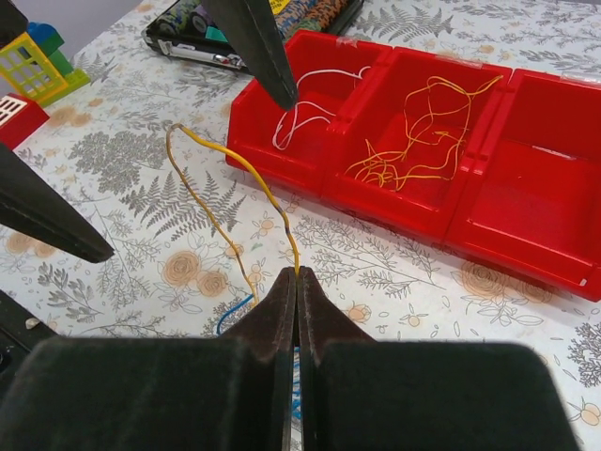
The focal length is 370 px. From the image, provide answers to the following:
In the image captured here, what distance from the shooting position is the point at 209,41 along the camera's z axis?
0.522 m

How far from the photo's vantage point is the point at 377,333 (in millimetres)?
313

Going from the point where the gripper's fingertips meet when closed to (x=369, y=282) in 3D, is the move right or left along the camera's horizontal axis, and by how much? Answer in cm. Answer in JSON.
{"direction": "right", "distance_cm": 6.4}

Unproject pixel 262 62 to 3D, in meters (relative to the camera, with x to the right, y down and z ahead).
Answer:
(-0.013, -0.058, 0.128)

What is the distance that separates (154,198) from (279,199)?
15.2 centimetres

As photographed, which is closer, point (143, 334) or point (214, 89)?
point (143, 334)

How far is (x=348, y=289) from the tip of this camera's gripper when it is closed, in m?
0.197

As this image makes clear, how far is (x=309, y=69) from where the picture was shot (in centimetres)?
45.3

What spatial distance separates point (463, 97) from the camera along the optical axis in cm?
38.1

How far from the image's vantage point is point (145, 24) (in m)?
0.666

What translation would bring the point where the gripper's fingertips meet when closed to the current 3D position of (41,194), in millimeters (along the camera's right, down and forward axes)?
(-81, -30, -33)

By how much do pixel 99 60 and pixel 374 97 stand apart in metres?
0.518

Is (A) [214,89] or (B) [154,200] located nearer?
(B) [154,200]

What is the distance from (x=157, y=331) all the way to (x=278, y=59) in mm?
296

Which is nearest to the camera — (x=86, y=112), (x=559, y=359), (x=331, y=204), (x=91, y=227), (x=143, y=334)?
(x=91, y=227)

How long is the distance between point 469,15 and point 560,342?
1.558 feet

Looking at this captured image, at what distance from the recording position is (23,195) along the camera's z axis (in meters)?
0.105

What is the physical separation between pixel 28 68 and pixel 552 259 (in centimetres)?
69.3

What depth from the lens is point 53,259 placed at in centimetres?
40.8

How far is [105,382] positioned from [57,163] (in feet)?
1.863

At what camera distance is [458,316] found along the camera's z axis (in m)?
0.310

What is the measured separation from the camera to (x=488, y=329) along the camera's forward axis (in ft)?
0.987

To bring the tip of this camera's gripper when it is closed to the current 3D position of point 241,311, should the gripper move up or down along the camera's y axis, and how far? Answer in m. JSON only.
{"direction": "down", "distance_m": 0.057}

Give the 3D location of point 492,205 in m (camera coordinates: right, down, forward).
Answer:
(0.187, -0.024, 0.357)

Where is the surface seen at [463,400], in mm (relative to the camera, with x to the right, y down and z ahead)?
(13, 14, 30)

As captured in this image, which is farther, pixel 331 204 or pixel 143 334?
pixel 331 204

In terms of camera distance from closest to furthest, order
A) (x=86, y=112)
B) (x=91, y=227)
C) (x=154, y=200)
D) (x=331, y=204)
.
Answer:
(x=91, y=227), (x=331, y=204), (x=154, y=200), (x=86, y=112)
